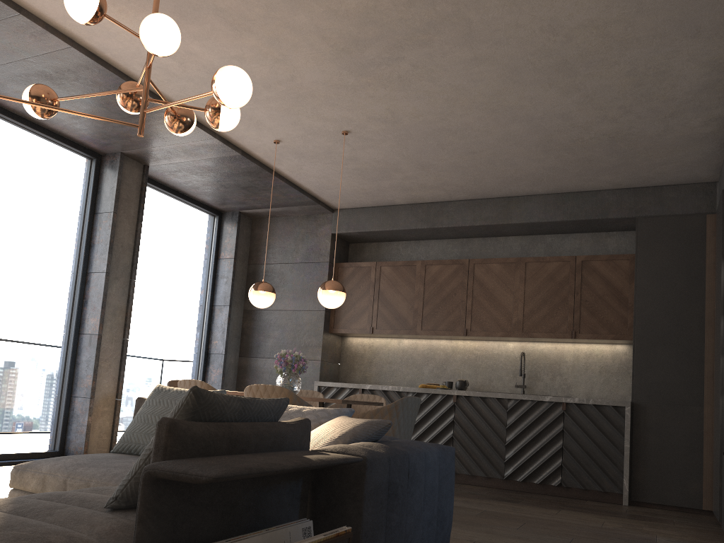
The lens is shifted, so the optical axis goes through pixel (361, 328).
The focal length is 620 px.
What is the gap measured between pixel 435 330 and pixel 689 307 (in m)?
2.53

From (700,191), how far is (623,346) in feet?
5.43

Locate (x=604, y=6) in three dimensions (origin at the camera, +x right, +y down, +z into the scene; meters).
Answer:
(1.36, -1.80, 3.48)

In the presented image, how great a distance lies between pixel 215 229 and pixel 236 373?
1.84 m

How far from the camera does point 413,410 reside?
15.5ft

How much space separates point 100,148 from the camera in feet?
19.9

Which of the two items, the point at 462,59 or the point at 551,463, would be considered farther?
the point at 551,463

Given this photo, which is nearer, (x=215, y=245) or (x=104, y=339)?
(x=104, y=339)

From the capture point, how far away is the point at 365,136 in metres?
5.45

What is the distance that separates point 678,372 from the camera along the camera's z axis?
18.9 feet

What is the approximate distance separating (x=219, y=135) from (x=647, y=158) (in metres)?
3.80

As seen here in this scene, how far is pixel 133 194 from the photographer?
631 centimetres

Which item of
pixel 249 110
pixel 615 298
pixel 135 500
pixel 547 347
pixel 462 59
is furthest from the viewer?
pixel 547 347

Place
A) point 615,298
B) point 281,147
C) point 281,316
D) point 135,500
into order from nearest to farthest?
point 135,500 → point 281,147 → point 615,298 → point 281,316

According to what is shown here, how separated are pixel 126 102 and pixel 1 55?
147 centimetres

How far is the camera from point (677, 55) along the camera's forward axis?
3.89 meters

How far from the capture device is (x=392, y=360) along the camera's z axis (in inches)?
297

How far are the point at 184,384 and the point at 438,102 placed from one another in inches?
113

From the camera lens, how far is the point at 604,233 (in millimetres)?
6682

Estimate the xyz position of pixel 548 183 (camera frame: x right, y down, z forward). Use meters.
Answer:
(1.86, -1.45, 6.22)

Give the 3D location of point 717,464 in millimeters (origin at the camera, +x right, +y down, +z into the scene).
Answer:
(2878, 1101, 5048)

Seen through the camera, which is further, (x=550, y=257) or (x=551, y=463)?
(x=550, y=257)

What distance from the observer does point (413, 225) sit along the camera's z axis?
7129 millimetres
